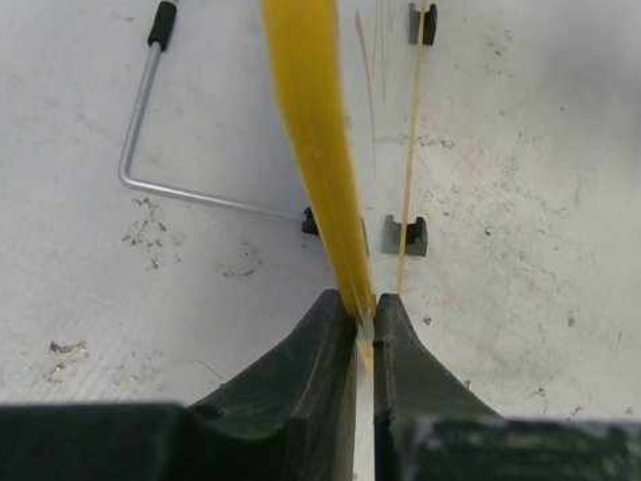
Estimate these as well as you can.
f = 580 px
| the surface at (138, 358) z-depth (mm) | 280 |
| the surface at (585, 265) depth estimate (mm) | 386 |
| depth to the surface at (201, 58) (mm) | 340 |
